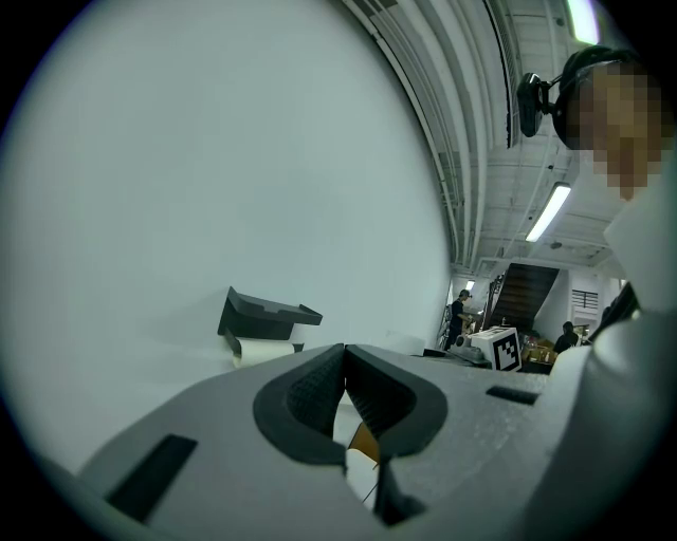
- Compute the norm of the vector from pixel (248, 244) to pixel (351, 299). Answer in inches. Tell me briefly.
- The distance of pixel (248, 244) from pixel (351, 299) is about 14.7 in.
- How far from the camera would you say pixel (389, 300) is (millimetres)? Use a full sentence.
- From where the picture was taken, pixel (389, 300) is about 797 mm away.
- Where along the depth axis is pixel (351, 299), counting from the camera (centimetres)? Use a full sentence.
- Seen from the camera, pixel (351, 299) lies at a depth of 54.3 cm.
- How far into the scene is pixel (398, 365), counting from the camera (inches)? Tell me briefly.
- Pixel (398, 365) is at a depth of 2.8 in.
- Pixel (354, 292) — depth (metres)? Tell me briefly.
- Pixel (354, 292) has a depth from the camera of 0.552 m.
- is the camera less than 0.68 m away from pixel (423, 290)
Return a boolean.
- False
